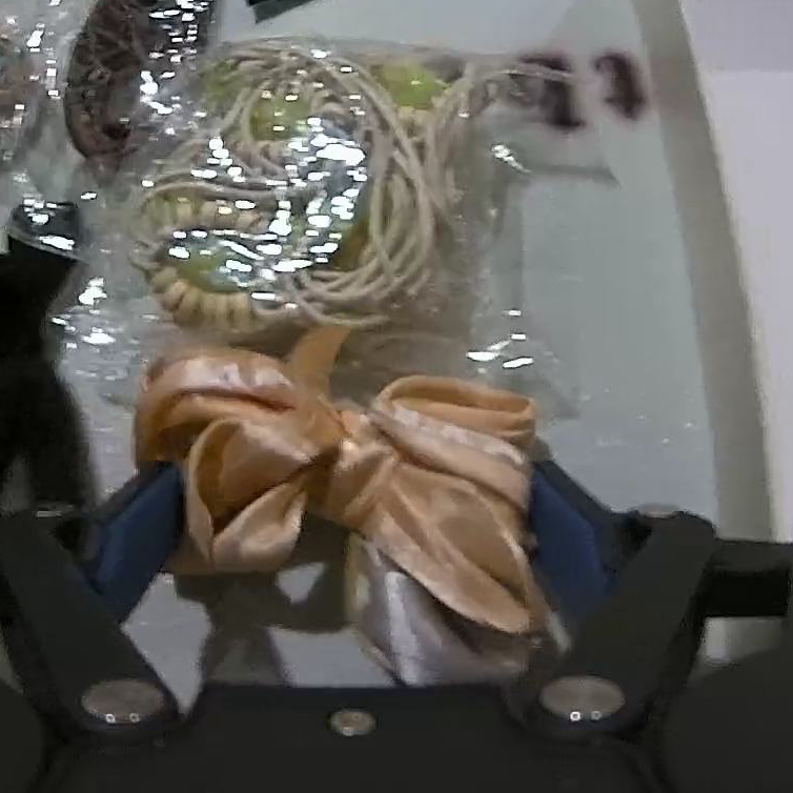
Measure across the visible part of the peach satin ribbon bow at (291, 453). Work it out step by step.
True span ≈ 7.0 cm
Opposite edges: (136, 420), (527, 505)
Span in pixels = √((527 − 136)² + (505 − 420)²) = 400 px
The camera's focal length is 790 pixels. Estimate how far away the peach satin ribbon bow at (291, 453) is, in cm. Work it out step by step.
Depth = focal length × true span ÷ span in pixels = 790 × 7.0 ÷ 400 = 13.8 cm
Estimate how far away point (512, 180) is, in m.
0.204
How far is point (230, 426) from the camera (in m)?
0.129
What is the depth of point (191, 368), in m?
0.137
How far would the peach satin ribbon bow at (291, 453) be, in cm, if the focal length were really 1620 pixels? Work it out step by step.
Depth = focal length × true span ÷ span in pixels = 1620 × 7.0 ÷ 400 = 28.4 cm
